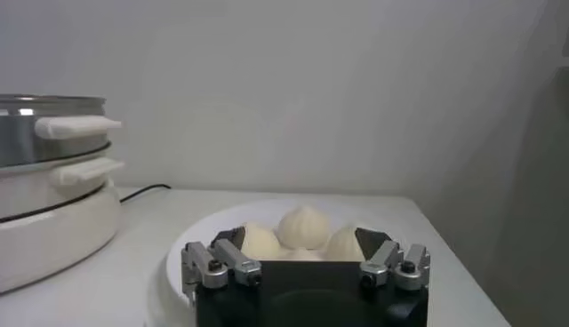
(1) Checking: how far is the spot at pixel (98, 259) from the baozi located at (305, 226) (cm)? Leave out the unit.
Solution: 30.8
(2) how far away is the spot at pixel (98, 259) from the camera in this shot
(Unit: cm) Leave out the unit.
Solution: 42.4
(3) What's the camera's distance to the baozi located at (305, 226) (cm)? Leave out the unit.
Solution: 41.8
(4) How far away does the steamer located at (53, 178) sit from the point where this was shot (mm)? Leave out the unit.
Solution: 346
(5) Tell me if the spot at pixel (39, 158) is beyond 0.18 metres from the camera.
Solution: yes
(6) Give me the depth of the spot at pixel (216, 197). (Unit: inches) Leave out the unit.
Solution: 26.2
